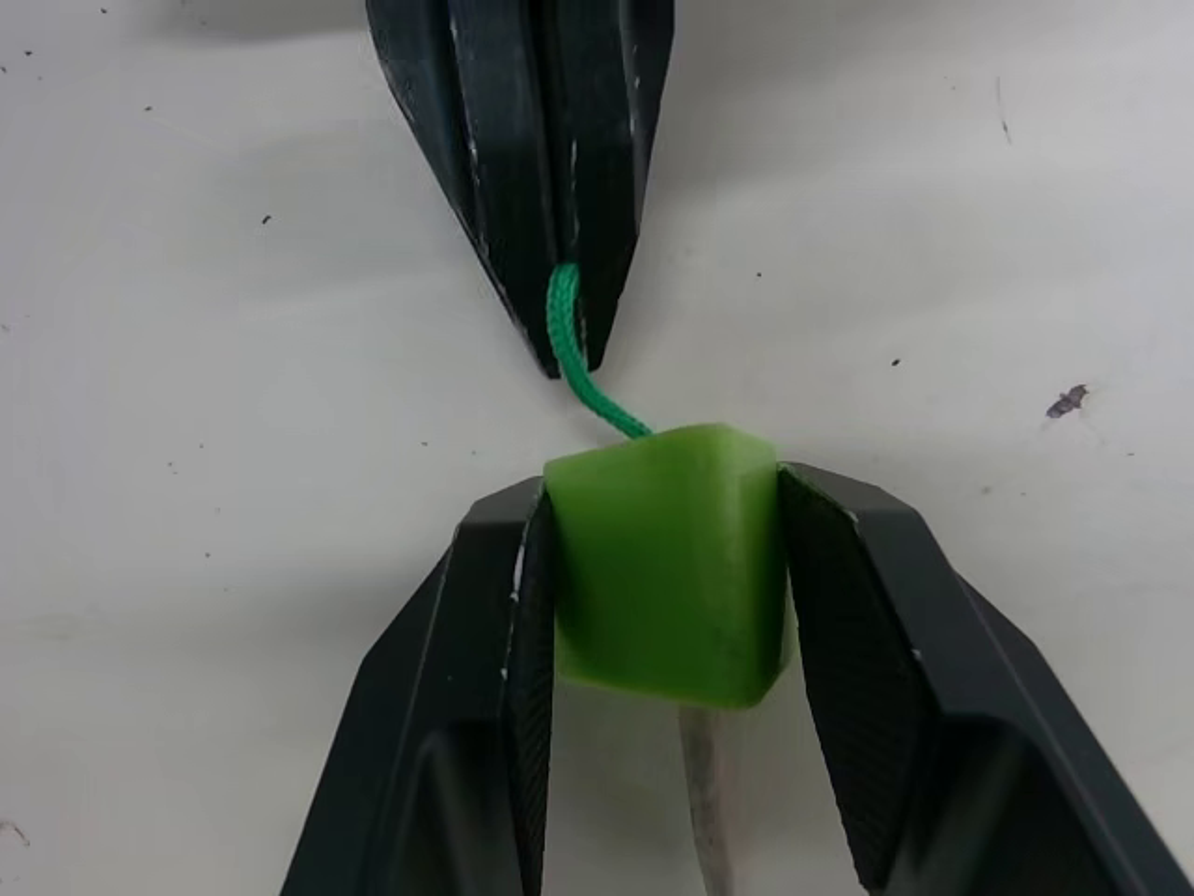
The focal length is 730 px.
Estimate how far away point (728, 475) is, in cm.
7.9
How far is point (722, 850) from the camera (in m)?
0.09
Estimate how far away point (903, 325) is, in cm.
10.3
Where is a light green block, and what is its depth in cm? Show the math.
Pixel: (665, 559)
Endpoints: (659, 435), (676, 698)
Span in the image = √((676 - 659)² + (698 - 435)²) = 264 px
True span ≈ 2.9 cm
Depth = focal length · true span / span in the image = 730 · 2.9 / 264 = 8.0 cm
